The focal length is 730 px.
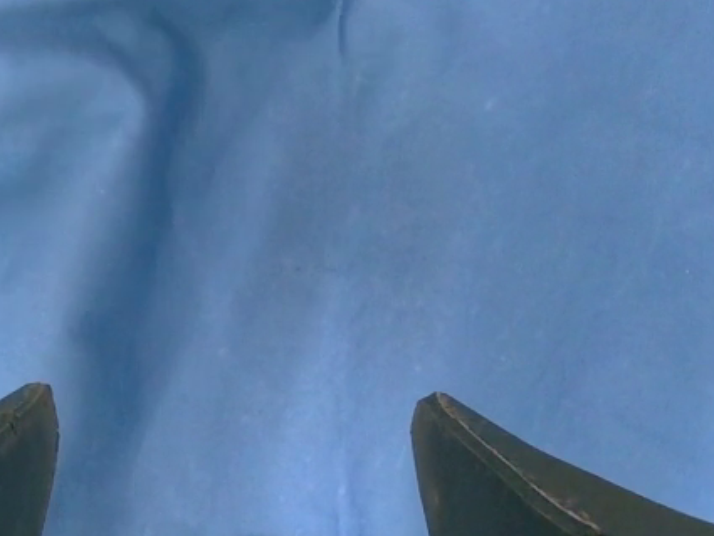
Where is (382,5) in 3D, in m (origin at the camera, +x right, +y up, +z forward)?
(0.008, 0.099, 0.288)

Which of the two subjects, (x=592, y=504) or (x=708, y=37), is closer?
(x=592, y=504)

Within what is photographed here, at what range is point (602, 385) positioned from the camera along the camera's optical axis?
291mm

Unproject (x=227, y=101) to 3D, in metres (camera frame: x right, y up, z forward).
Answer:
(-0.052, 0.066, 0.289)

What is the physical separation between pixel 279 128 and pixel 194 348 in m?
0.095

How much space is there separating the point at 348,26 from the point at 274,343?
12.7cm

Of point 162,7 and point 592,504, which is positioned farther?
point 162,7

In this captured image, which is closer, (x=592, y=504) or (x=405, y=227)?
(x=592, y=504)

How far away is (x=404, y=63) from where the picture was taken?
0.288 metres

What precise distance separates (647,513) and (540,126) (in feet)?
0.717

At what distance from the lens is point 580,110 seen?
0.288 m

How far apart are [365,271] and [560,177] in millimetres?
80

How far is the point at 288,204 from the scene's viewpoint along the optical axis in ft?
0.952

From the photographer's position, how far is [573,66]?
0.287 m

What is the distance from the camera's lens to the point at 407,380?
29.2 cm

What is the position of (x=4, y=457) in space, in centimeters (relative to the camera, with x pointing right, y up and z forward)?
(-5.7, -3.1, 10.8)

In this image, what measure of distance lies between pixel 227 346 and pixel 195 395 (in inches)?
0.97

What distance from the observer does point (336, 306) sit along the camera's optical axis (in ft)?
0.955

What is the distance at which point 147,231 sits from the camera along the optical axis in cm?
29.1

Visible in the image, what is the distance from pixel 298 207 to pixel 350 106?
0.142 feet

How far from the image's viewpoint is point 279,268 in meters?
0.291
